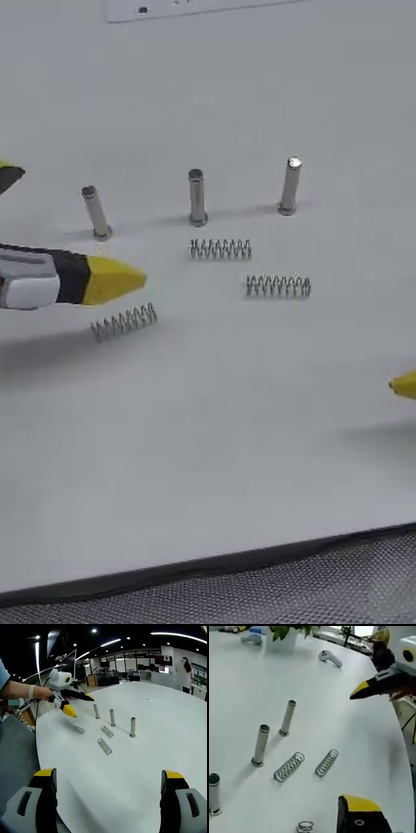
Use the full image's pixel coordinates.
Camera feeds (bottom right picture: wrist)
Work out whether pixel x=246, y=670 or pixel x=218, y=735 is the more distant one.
Pixel x=246, y=670
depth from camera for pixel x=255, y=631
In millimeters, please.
Around 1149mm
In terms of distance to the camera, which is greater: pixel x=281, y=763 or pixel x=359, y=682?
Pixel x=359, y=682
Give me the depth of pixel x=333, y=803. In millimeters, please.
Around 208mm
